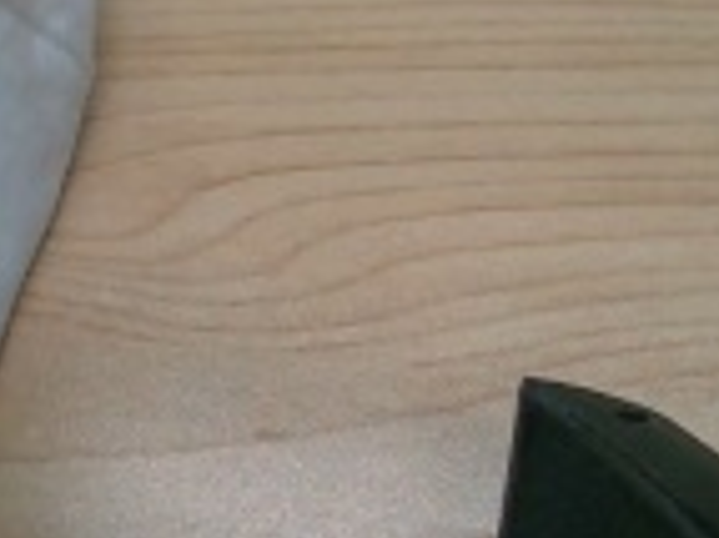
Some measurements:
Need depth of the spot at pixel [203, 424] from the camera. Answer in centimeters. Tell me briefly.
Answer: Seen from the camera, the spot at pixel [203, 424] lies at a depth of 12.2 centimeters.
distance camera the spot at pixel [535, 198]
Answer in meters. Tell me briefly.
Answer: From the viewpoint of this photo, the spot at pixel [535, 198] is 0.143 meters away.
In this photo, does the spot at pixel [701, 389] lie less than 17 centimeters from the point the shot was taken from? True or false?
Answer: true
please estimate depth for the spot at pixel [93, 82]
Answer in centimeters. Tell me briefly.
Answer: The spot at pixel [93, 82] has a depth from the camera of 15.6 centimeters.
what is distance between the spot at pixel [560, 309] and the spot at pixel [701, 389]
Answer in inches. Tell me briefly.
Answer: Between the spot at pixel [560, 309] and the spot at pixel [701, 389], the distance is 0.7 inches.
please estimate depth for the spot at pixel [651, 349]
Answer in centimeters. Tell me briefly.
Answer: From the viewpoint of this photo, the spot at pixel [651, 349] is 13.1 centimeters away.
